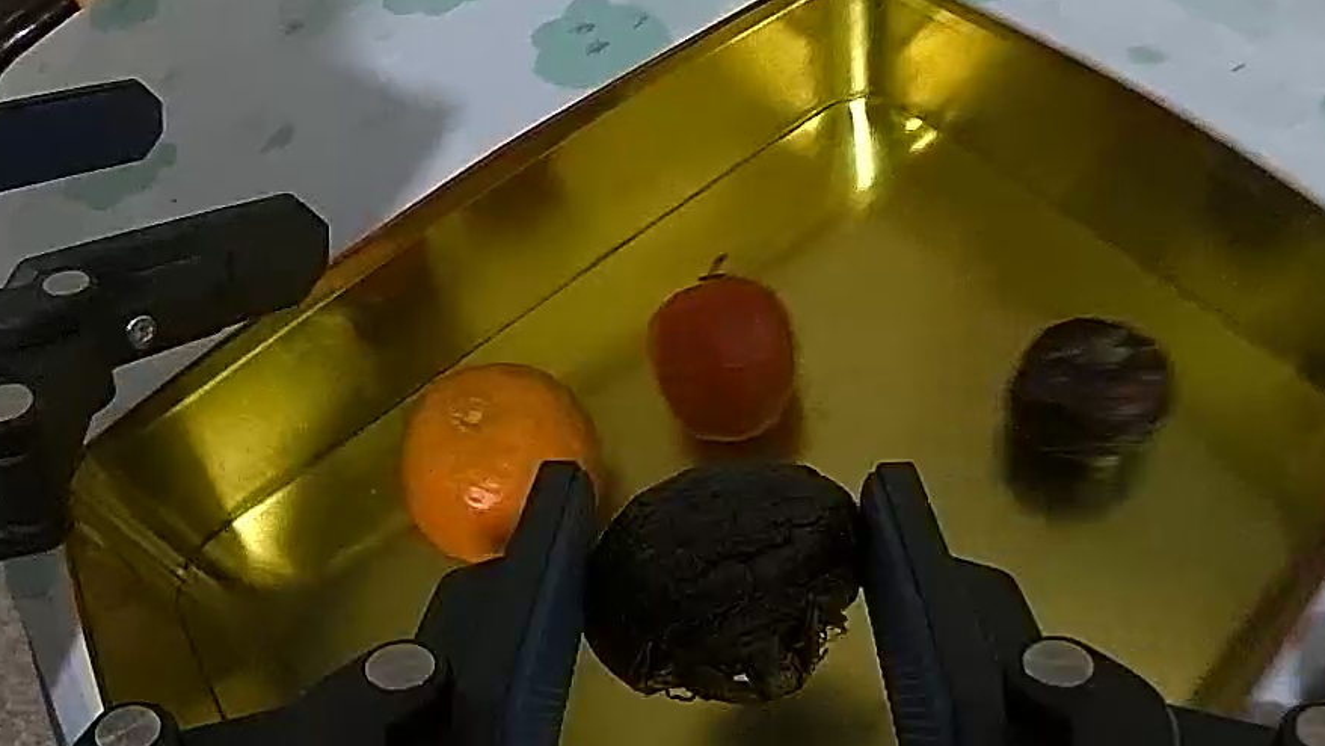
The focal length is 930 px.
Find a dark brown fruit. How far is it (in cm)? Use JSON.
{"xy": [1088, 396], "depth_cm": 16.8}
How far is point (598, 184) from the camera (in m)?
0.22
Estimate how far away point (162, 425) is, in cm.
17.0
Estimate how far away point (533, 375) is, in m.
0.18
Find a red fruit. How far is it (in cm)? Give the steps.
Pixel: (726, 358)
Edge pixels: (654, 379), (794, 336)
Apparent size = √((794 − 654)² + (379 − 336)²) = 146 px
Actual size ≈ 3.0 cm
Distance = focal length × actual size ÷ apparent size = 930 × 3.0 ÷ 146 = 19.1 cm
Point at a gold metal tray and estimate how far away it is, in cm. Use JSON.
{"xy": [885, 132], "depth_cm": 25.3}
